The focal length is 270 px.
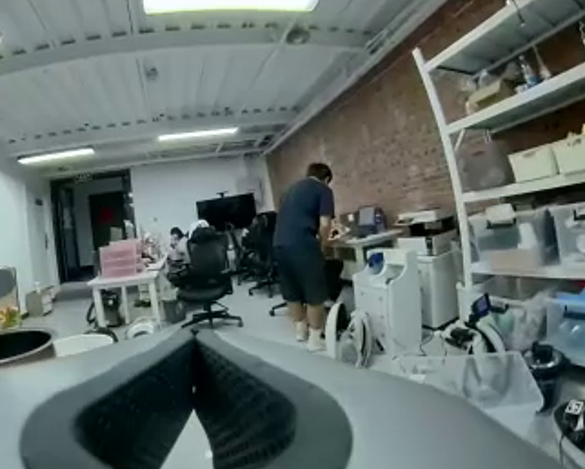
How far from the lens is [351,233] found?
339.4cm

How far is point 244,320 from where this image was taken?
10.011 feet

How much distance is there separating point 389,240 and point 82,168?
4975 mm

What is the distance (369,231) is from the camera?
3122 millimetres

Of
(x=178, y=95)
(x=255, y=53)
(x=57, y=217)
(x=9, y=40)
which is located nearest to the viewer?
(x=9, y=40)

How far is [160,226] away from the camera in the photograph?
15.008 ft

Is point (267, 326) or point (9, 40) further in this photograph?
point (267, 326)

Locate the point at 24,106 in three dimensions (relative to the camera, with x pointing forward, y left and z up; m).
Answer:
(1.933, 3.037, 1.482)

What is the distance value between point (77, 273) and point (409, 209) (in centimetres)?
555.8

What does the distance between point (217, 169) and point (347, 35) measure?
11.012 feet

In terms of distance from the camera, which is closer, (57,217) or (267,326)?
(267,326)

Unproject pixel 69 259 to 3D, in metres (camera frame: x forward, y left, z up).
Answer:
(4.003, 4.080, -0.600)

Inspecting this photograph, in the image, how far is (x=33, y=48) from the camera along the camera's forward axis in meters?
1.271

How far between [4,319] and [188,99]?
11.359 feet

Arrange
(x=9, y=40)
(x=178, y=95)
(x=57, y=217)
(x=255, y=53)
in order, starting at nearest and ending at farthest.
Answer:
(x=9, y=40), (x=255, y=53), (x=178, y=95), (x=57, y=217)

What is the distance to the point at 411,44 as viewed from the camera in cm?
231.1

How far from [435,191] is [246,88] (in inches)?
101.81

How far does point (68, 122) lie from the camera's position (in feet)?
8.847

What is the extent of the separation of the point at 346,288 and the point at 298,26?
300.8 centimetres

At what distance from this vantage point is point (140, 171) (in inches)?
173.19

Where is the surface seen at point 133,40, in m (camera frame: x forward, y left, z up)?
(1.681, 1.244, 1.654)

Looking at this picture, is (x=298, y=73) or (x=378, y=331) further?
(x=298, y=73)

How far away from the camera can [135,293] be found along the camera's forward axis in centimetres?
407.9
